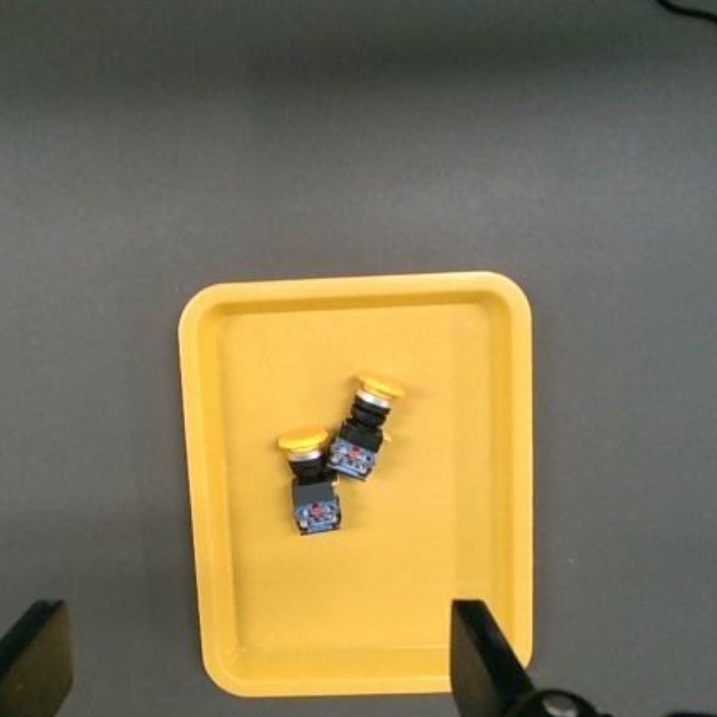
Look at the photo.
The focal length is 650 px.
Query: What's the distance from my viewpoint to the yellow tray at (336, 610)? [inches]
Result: 21.7
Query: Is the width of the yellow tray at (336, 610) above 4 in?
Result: Yep.
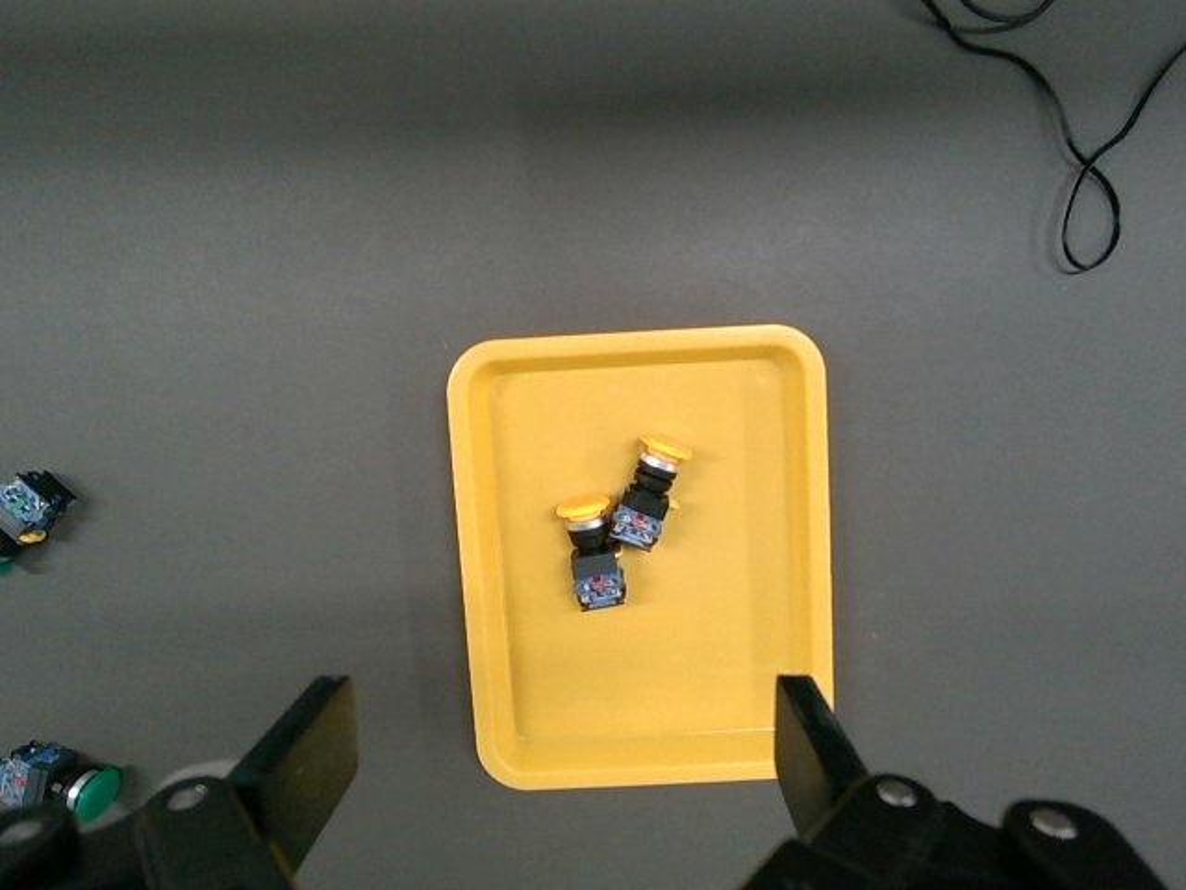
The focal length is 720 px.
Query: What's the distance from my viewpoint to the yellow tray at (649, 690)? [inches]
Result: 22.0
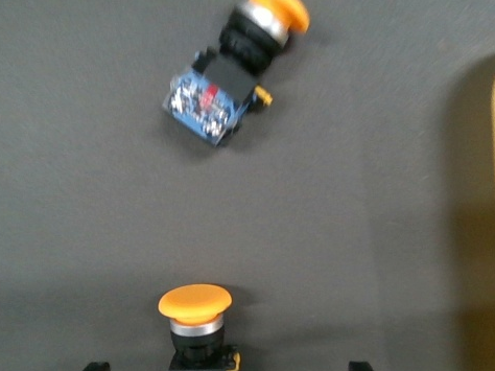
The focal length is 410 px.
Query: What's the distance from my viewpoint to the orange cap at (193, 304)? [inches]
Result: 8.5
